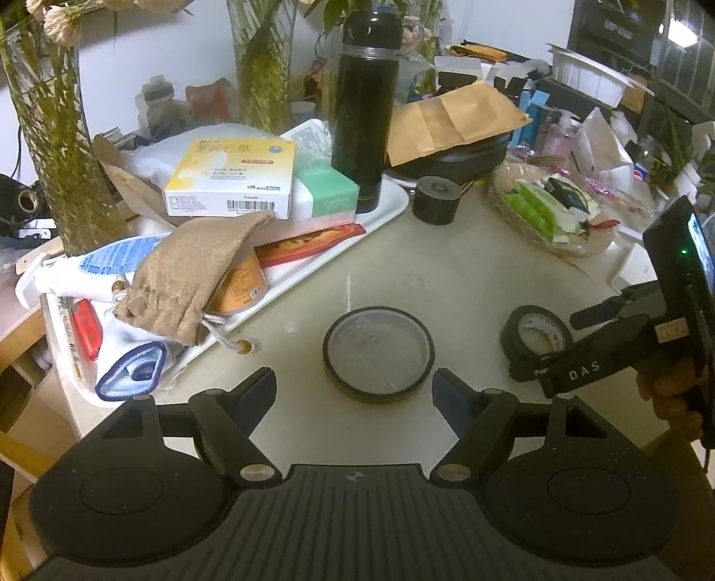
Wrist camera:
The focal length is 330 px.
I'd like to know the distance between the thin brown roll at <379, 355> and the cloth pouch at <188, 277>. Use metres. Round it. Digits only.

0.16

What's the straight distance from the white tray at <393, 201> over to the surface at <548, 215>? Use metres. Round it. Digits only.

0.21

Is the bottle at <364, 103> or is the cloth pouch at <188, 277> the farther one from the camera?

bottle

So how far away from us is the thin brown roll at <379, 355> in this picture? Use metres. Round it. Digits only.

0.26

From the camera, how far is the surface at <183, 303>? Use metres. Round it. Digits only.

0.20

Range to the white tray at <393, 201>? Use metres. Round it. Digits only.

0.41

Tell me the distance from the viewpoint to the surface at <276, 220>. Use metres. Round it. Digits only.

0.30

